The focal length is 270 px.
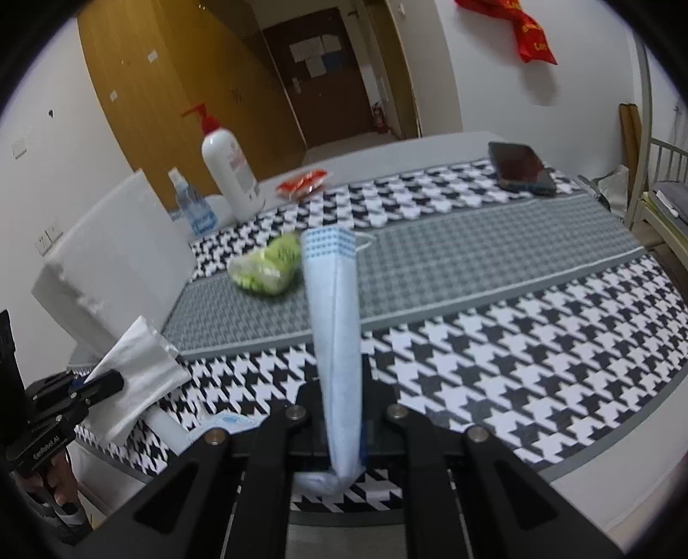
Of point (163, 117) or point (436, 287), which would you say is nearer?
point (436, 287)

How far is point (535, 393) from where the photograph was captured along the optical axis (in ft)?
0.38

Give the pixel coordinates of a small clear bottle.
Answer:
(191, 207)

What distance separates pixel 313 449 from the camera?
6.5 cm

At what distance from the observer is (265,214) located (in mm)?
368

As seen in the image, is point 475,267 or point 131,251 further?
point 131,251

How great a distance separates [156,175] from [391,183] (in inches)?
62.78

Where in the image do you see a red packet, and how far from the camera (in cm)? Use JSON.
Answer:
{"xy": [303, 183], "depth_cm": 35.1}

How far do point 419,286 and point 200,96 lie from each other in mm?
1629

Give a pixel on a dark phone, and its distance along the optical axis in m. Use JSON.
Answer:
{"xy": [520, 168], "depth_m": 0.255}

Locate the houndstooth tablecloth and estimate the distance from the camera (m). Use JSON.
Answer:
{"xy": [516, 344], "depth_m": 0.139}

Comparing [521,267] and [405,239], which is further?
[405,239]

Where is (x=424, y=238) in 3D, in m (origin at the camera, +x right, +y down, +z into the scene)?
(0.073, -0.050, 0.231)

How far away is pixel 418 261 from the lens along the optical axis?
0.697ft

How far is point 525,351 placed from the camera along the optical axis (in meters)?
0.13

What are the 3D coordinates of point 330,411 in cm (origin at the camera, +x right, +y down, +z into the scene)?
(-0.4, 3.3, 6.8)

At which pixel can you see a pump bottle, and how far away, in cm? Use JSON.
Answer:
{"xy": [226, 168], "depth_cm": 30.9}

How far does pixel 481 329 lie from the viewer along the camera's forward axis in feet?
0.51

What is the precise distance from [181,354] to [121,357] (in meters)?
0.08

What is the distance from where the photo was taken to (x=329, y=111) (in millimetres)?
3037

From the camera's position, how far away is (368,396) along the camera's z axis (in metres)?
0.09

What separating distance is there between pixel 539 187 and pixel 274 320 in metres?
0.32
